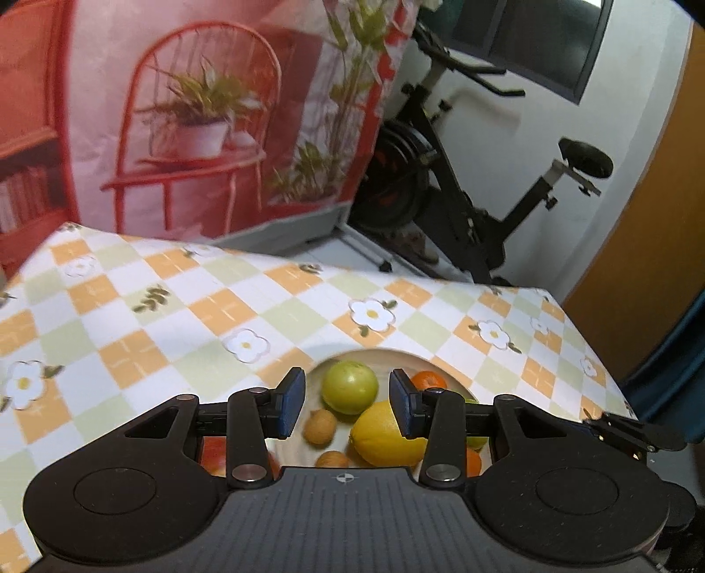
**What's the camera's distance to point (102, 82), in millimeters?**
381 mm.

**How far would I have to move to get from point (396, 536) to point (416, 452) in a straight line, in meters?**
0.198 m.

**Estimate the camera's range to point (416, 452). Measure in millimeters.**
222 mm.

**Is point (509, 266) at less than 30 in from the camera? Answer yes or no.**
No.

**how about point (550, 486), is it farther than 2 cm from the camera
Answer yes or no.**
Yes.

